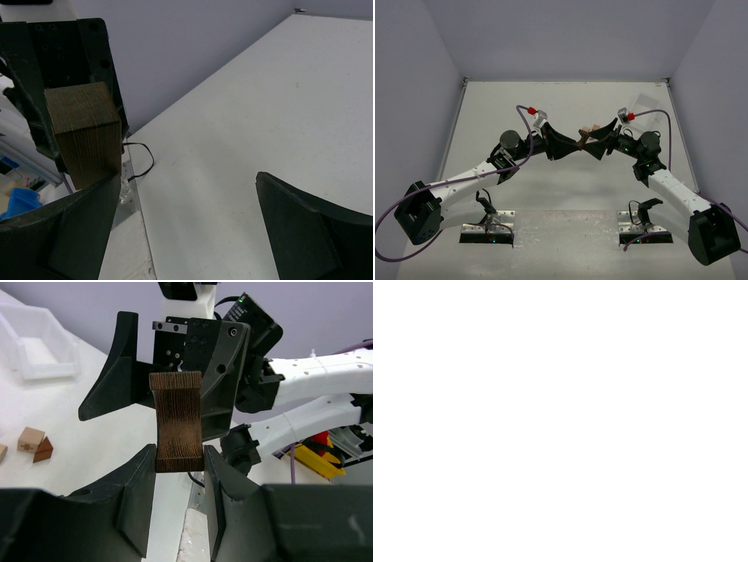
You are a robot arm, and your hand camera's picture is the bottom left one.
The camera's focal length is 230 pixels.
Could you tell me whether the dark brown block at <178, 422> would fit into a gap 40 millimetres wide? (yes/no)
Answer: Yes
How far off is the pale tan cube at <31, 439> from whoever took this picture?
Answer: Approximately 368 millimetres
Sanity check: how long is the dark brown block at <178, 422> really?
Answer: Approximately 63 millimetres
